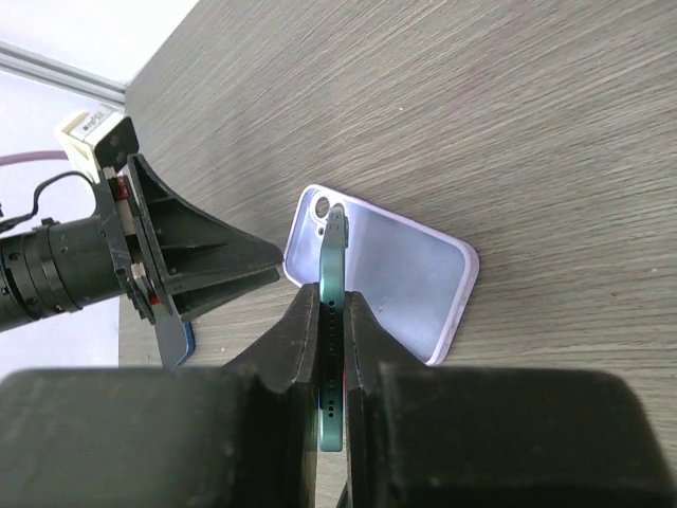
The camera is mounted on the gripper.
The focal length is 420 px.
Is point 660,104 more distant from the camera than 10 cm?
yes

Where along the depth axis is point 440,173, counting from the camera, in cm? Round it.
approx. 24 cm

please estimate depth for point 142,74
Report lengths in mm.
approx. 617 mm

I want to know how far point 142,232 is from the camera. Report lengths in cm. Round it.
approx. 25 cm

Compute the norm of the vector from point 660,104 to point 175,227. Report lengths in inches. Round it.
approx. 10 in

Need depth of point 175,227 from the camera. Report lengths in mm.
approx. 269 mm

